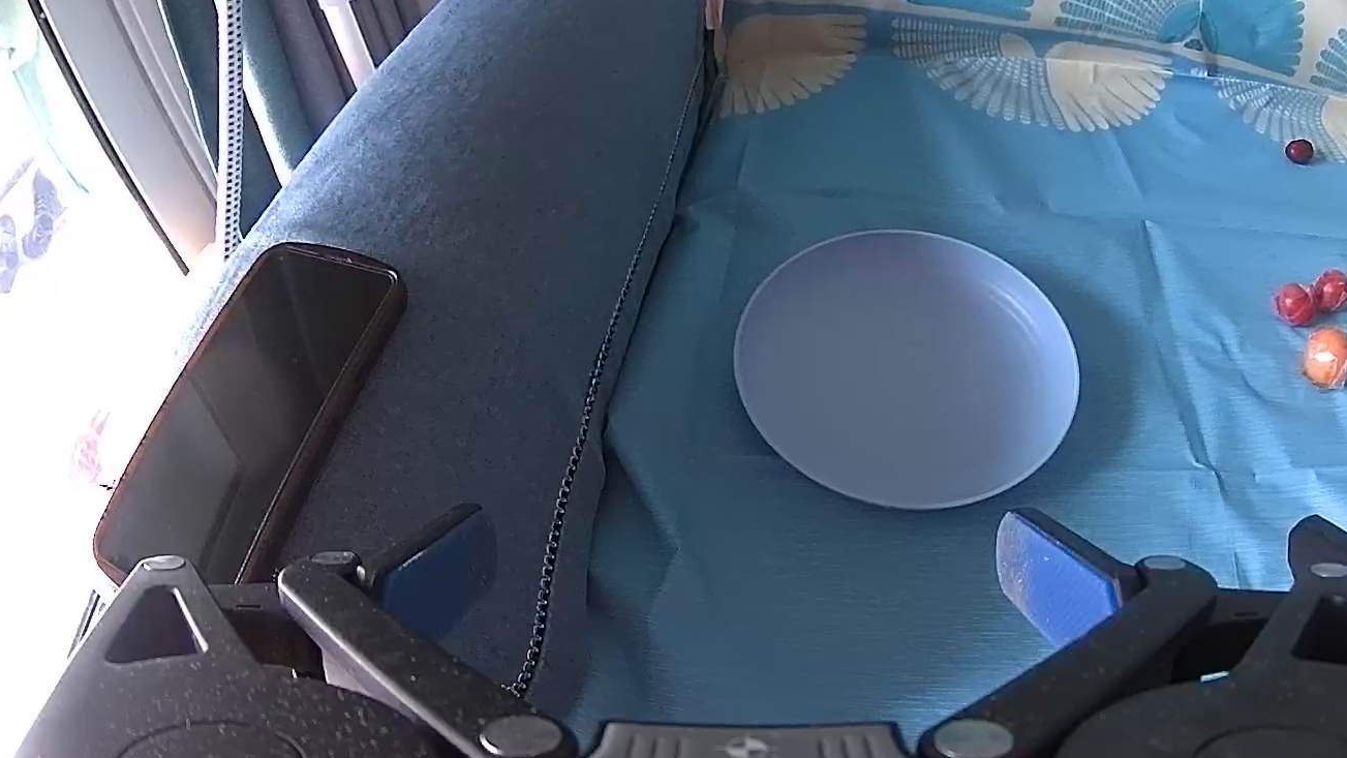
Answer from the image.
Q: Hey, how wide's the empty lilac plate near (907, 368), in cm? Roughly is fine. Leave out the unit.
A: 20
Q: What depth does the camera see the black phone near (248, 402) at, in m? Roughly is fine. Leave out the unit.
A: 0.24
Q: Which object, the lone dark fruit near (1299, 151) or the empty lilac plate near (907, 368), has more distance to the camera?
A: lone dark fruit
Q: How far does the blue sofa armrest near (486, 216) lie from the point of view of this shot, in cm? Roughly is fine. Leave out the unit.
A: 34
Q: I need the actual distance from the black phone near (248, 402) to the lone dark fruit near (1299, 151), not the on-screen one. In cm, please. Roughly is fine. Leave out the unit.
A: 76
